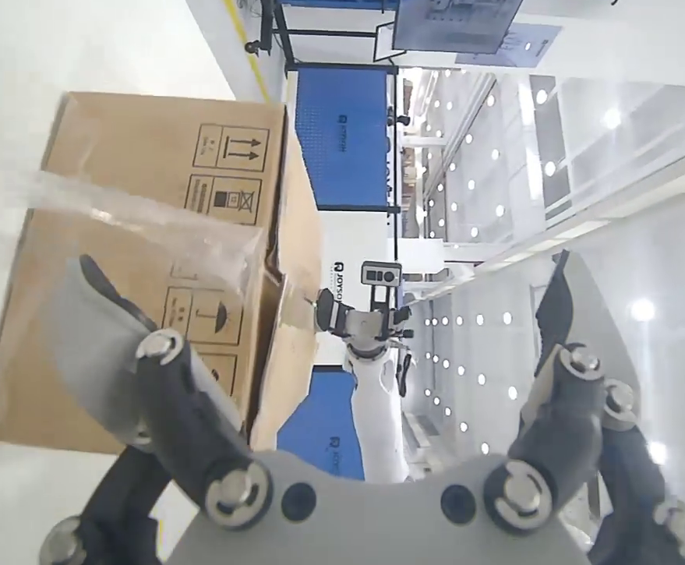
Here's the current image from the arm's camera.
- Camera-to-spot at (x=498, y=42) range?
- 8.1 ft
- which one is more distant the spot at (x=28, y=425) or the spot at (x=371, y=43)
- the spot at (x=371, y=43)
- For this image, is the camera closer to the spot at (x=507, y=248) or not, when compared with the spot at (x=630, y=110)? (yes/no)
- no
